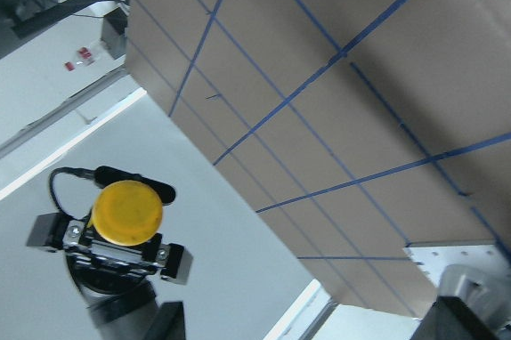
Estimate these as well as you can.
lateral and vertical TCP move to the yellow button: left: 0.098 m, up: 0.021 m
approach-axis distance from the jaw tips to the yellow button: 0.081 m
